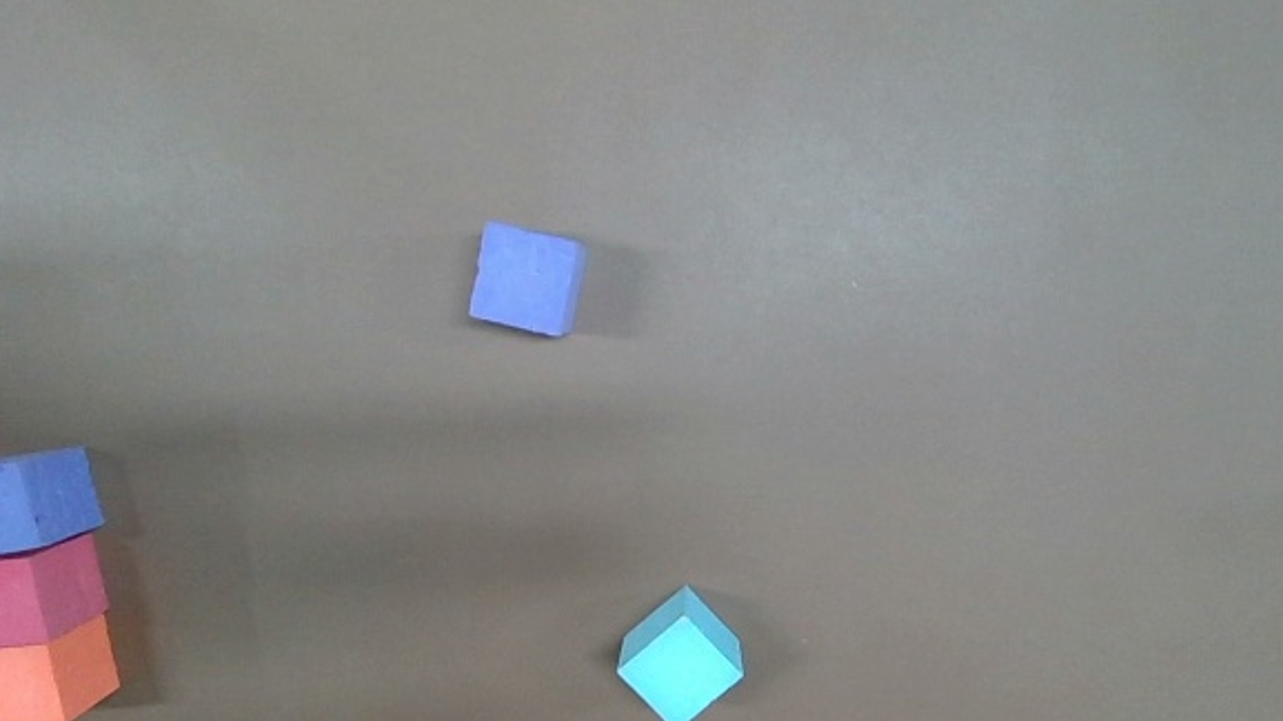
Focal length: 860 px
A person facing the same way as the camera: which side of the light-blue cube near (678, 664) is the red block near (32, 597) on for them, left or right? -> left
If I want to set a napkin beside the orange cube near (38, 686) on the side away from the light-blue cube near (678, 664), which side of the orange cube near (38, 686) is that in the image, right or left? -> left
